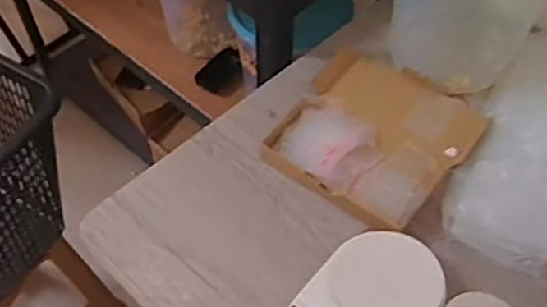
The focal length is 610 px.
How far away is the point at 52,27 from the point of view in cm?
177.4

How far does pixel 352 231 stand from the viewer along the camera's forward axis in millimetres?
703

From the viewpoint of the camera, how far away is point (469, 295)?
0.645m

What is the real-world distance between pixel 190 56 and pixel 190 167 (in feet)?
1.877

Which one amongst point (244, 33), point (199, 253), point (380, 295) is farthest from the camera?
point (244, 33)

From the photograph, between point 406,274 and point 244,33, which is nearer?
point 406,274

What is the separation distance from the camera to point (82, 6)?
1.416 metres

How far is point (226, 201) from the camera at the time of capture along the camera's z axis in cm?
74.4

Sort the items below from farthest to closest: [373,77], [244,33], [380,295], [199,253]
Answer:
1. [244,33]
2. [373,77]
3. [199,253]
4. [380,295]

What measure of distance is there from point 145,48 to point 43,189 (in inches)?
23.00

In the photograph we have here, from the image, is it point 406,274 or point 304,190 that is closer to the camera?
point 406,274

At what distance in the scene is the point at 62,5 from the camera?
4.733 ft

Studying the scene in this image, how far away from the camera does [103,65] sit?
67.23 inches

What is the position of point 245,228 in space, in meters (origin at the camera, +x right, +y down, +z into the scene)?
(-0.034, 0.090, 0.723)

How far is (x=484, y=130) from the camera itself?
774mm

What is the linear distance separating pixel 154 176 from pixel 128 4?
0.712 metres

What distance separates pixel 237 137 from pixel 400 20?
292mm

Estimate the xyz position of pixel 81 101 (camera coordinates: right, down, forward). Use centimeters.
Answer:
(-54.9, -14.5, 177.8)

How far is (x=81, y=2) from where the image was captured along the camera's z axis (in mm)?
1421

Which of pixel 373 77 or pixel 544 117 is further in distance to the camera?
pixel 373 77

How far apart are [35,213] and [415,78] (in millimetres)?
581

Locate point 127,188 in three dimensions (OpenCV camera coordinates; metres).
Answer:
(-0.181, 0.045, 0.758)

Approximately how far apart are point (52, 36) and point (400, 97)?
127.1 cm
